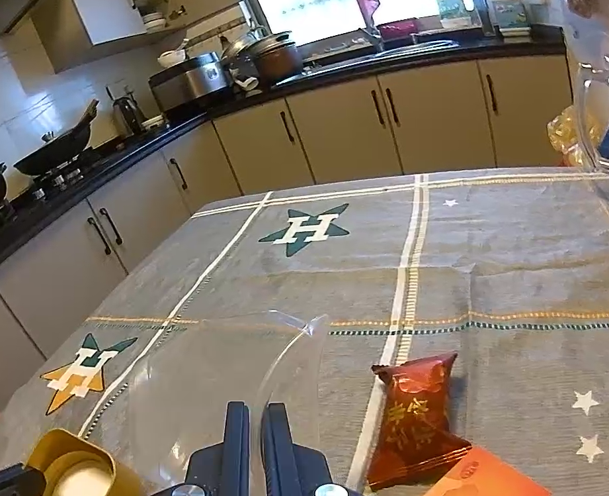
estimated depth of point 262,311 (centimetres): 33.2
farther one between point 208,245 and point 368,416: point 208,245
depth reading for point 350,252 (centimetres): 37.7
depth of point 60,394 (centimetres): 29.6
point 149,22 range from camera (centimetres): 173.7
